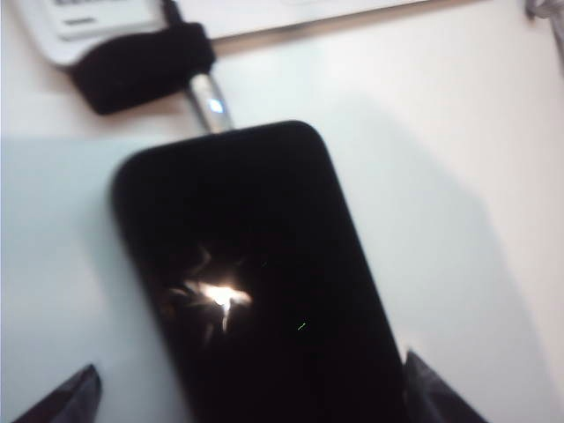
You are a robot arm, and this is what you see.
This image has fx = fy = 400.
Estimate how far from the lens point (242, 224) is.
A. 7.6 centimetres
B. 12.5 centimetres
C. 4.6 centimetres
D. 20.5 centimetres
B
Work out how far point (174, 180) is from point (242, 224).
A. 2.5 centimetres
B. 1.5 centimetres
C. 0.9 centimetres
A
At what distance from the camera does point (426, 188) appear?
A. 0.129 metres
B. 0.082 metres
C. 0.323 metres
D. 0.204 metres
D
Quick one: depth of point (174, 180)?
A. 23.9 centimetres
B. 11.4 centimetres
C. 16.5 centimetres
B
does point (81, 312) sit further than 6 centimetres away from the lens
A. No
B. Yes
B
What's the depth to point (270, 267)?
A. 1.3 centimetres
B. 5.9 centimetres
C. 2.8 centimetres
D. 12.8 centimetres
D
